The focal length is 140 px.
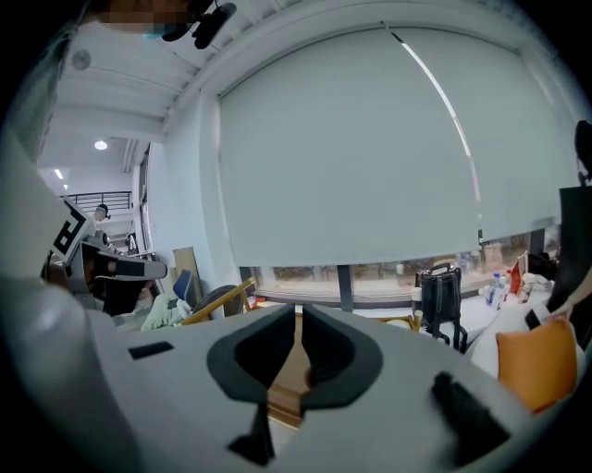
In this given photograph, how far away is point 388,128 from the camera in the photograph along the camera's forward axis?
1.859ft

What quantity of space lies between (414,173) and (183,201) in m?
1.82

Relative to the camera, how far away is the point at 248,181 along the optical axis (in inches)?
39.02

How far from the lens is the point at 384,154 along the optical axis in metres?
0.61

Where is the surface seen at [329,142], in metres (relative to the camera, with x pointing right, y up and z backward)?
(0.180, 0.538, -0.712)

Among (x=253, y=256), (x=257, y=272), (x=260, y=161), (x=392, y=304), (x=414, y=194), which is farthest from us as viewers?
(x=257, y=272)

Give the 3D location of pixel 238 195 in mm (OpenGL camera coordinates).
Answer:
(-487, 324, -1052)

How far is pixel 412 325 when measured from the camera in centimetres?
30.9

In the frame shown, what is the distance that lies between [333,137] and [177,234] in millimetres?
1785

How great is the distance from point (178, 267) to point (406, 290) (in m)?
2.28

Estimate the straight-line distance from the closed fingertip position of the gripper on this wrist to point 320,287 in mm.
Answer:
1179

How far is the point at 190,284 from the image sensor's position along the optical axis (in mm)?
900

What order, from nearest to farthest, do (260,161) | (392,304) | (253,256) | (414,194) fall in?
(414,194), (392,304), (260,161), (253,256)

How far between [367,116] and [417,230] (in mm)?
681

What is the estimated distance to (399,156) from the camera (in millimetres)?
576

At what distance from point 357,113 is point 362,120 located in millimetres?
60

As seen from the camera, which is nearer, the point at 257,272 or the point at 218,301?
the point at 218,301

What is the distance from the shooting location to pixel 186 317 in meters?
0.80

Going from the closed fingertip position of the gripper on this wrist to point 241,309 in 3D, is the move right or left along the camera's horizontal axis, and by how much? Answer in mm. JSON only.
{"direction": "left", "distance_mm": 321}

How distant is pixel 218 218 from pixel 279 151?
743 millimetres

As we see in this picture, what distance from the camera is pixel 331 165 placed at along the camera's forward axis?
2.397ft

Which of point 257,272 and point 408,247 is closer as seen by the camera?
point 408,247

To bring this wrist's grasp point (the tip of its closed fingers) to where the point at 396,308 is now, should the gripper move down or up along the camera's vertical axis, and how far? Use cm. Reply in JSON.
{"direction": "down", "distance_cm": 42.6}

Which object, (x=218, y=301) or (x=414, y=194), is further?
(x=414, y=194)

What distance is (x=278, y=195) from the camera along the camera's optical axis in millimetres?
896

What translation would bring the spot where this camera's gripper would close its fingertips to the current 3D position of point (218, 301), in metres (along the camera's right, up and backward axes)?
(-0.300, -0.202, -0.360)

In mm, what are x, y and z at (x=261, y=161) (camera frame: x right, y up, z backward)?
(-268, 536, -920)
